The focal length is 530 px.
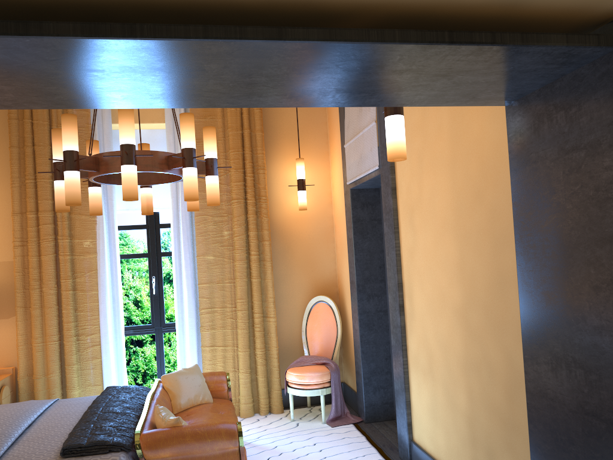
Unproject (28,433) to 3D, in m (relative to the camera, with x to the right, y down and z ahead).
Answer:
(-1.77, 1.23, 3.38)

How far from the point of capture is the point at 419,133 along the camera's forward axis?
135 inches

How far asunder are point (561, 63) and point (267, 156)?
4.18 meters

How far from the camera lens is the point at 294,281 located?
5607mm

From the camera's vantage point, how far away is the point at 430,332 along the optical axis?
343 centimetres

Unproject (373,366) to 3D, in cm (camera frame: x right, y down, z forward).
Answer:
(62, 116, 490)

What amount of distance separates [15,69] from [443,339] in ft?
8.72

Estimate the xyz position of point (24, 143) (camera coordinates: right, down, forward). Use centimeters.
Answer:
(-265, -92, 499)

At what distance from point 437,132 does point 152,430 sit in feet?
7.96

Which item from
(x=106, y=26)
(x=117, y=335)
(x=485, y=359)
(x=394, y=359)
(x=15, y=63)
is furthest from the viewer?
(x=117, y=335)

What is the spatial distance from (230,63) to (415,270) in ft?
8.10

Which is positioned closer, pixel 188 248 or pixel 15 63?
pixel 15 63

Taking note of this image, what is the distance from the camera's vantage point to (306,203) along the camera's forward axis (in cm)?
542

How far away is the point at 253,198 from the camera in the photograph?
17.5 ft

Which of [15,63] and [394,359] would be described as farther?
[394,359]

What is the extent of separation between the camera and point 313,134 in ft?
18.7

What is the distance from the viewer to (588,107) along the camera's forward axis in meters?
1.64

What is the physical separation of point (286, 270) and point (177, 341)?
1309mm

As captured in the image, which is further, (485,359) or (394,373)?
(394,373)

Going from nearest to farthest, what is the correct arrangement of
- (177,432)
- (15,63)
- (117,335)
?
(15,63)
(177,432)
(117,335)

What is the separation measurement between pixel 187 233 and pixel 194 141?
2.15 metres

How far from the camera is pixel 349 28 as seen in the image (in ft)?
4.44

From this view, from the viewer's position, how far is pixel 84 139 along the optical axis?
510 centimetres
